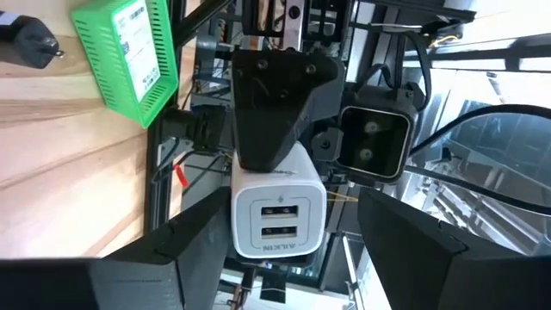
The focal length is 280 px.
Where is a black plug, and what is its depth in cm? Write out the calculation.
Location: (29, 44)
Endpoints: (25, 65), (34, 18)
Size in the image = √((34 - 25)² + (65 - 18)²) = 48 px
Real size ≈ 3.7 cm
Depth = focal length × real size / size in the image = 280 × 3.7 / 48 = 21.6 cm
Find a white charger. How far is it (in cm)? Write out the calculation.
Location: (278, 197)
Endpoints: (232, 200), (326, 200)
Size in the image = 326 - 232 = 94 px
Real size ≈ 3.1 cm
Depth = focal length × real size / size in the image = 280 × 3.1 / 94 = 9.2 cm
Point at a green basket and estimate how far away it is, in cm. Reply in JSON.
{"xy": [95, 15], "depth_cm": 28.0}
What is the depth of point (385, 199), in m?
0.09
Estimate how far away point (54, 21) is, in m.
0.27
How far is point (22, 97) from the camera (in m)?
0.26
